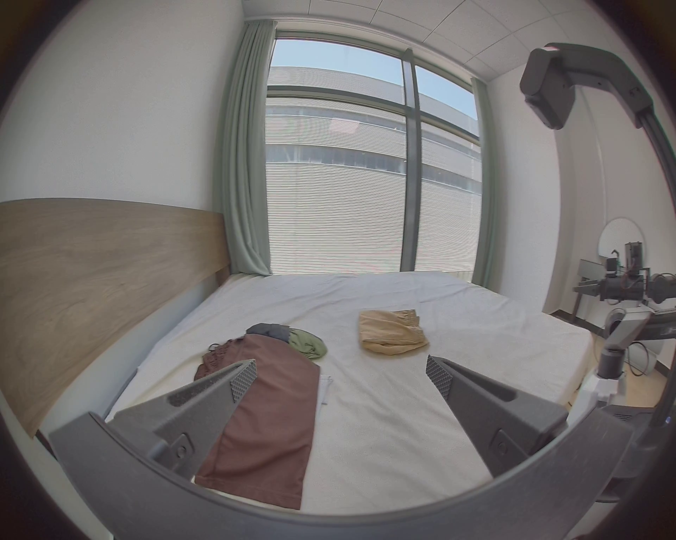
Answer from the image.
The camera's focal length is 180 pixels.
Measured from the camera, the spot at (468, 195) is 1.74m away.
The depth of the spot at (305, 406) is 0.33m.
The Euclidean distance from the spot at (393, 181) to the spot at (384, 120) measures 0.64m.
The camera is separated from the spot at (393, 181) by 1.62m.
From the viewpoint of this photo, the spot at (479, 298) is 0.99m away.
